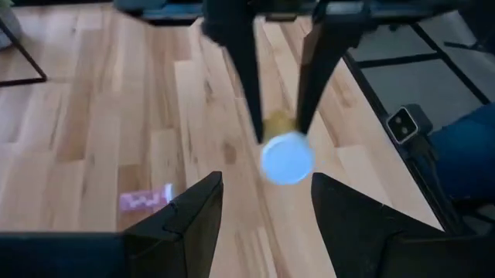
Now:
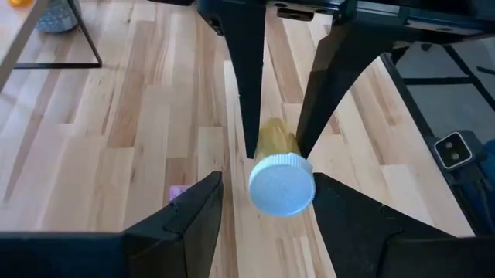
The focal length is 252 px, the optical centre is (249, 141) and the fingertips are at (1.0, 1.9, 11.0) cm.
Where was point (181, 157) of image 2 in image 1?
[133, 164]
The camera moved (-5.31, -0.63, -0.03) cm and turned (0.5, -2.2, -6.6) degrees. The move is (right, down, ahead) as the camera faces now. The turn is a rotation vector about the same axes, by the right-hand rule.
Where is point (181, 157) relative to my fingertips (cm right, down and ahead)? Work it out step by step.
Match in image 1: (133, 164)
Lens distortion: small
Corrected for the turn = (133, 164) rotated by (-0.5, 2.2, 6.6) degrees = (142, 153)
Disparity in x = 142 - 181 = -39 px
Pixels from centre = 142 - 249 = -107 px
Depth = (focal length * move right - pixels from centre * move ahead) / disparity = (252 * (-5.31) - (-107) * (-0.03)) / (-39) = (-1338.12 - 3.21) / (-39) = -1341.33 / (-39) = 34.4 cm
Right of the camera = (x - centre x) * depth / focal length = (181 - 249) * 34.4 / 252 = -9.3 cm
Down from the camera = (y - centre y) * depth / focal length = (157 - 141) * 34.4 / 252 = 2.2 cm
From the fingertips = (right, down, depth) - fingertips = (-9.3, 2.2, 34.4) - (1.0, 1.9, 11.0) = (-10.3, 0.3, 23.4) cm
Would the fingertips close on that exact spot? no
